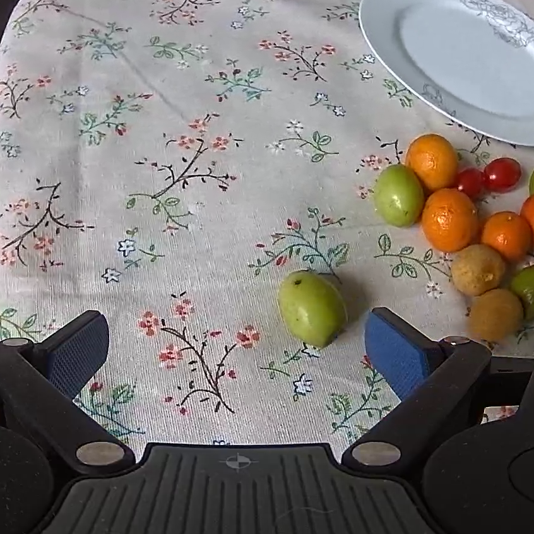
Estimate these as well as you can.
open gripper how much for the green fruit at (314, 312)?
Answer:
3.4 cm
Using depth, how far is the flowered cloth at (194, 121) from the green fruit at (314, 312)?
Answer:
14.5 cm
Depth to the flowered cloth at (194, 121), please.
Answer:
28.6 cm
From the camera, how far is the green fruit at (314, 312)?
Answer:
19.6 cm
